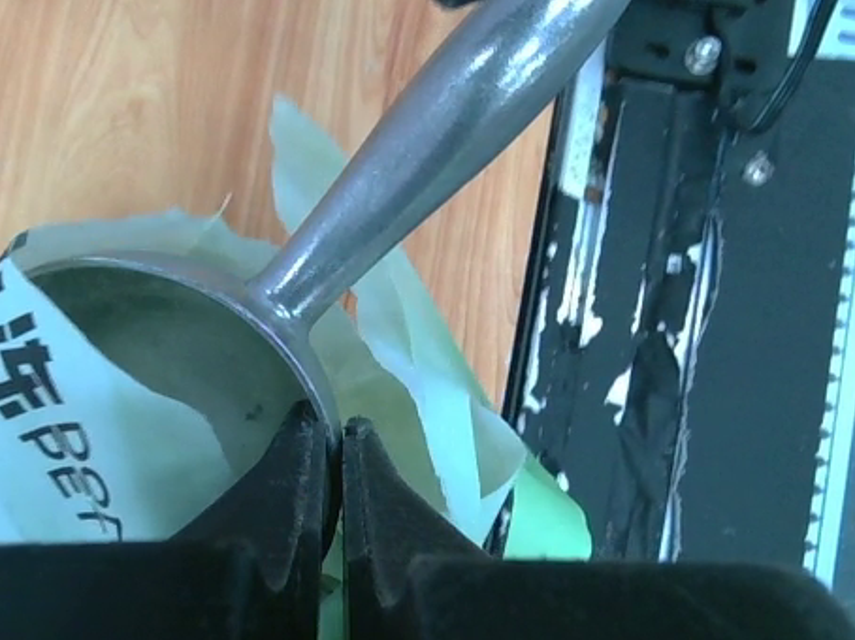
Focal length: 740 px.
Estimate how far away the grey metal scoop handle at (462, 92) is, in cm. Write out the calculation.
Real span ≈ 1.8 cm
Edge pixels: (430, 62), (513, 139)
Apparent span = √((513 - 430)² + (139 - 62)²) = 113 px
Distance from the camera = focal length × real span / apparent span = 740 × 1.8 / 113 = 11.8 cm
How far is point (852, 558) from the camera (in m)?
0.280
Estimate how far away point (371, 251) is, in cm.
13.0
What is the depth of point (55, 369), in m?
0.114
